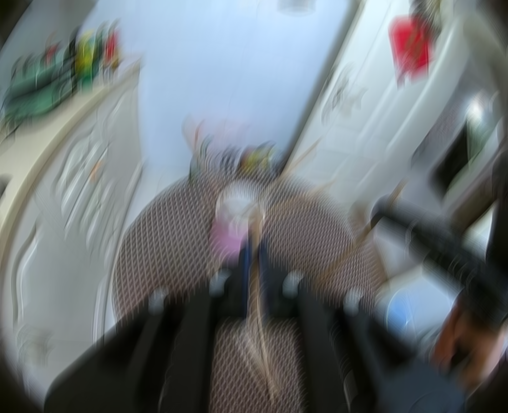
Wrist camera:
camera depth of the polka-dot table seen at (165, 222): 357mm
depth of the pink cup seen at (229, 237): 300mm
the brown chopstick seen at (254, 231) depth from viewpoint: 123mm
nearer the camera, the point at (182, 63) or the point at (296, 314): the point at (296, 314)
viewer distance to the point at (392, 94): 741mm
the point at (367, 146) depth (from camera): 1023mm
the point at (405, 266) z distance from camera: 1228mm
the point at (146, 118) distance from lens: 957mm
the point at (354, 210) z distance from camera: 1648mm
